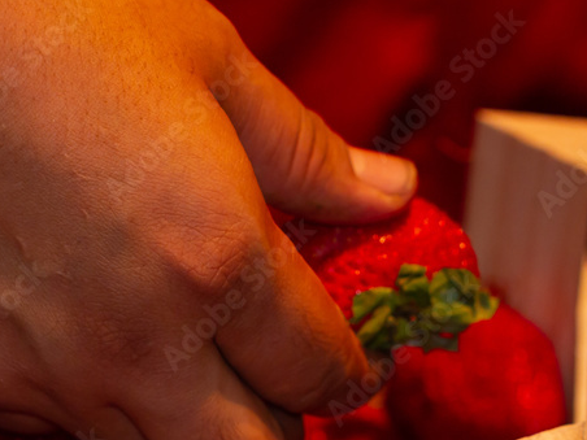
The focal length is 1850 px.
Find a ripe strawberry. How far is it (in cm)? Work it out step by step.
Pixel: (478, 390)
Edges: (394, 419), (556, 361)
Apparent size = sqrt((556 - 394)^2 + (419 - 361)^2) = 172 px
Physical size: about 3.7 cm
Distance = focal length * physical size / apparent size = 1850 * 3.7 / 172 = 39.8 cm
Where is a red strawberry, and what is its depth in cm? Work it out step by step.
Pixel: (381, 251)
Edges: (305, 258), (469, 240)
Apparent size = sqrt((469 - 305)^2 + (258 - 240)^2) = 165 px
Physical size: about 3.3 cm
Distance = focal length * physical size / apparent size = 1850 * 3.3 / 165 = 37.0 cm
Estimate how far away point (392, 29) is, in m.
0.50
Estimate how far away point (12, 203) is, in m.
0.31
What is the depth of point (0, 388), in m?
0.33
